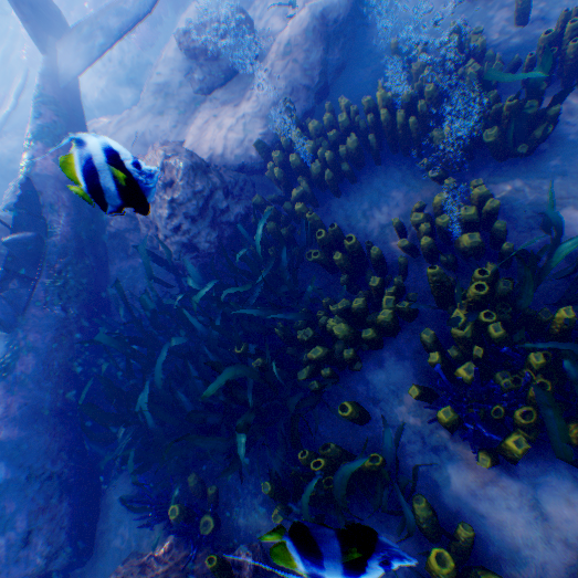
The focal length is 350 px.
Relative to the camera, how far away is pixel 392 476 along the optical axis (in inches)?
125

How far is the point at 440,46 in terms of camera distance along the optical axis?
5.22 m

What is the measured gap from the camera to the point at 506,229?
3537 millimetres

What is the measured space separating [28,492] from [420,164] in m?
6.19

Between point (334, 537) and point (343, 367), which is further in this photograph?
point (343, 367)

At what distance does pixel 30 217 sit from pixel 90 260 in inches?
52.9

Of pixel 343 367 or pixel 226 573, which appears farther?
pixel 343 367

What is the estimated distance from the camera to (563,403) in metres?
2.70

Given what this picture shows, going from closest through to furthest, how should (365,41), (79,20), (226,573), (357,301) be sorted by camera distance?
(226,573) < (357,301) < (365,41) < (79,20)

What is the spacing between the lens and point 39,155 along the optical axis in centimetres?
593

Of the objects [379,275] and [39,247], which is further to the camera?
[39,247]

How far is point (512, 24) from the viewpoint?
5.15 metres

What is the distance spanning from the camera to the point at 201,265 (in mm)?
5186

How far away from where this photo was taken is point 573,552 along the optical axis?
2.45m

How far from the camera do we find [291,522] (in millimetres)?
3071

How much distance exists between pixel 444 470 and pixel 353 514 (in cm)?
90

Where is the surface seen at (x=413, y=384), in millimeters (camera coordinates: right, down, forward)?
(1171, 899, 3327)

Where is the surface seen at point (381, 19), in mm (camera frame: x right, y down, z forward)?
(1656, -4821, 6536)

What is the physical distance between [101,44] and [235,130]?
3691 mm

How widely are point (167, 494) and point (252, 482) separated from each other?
110 cm

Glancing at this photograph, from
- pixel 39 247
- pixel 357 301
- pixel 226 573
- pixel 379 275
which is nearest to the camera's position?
pixel 226 573

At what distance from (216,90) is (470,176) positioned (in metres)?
4.89

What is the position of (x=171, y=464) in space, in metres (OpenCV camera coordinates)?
(-1.26, 1.89, 3.71)
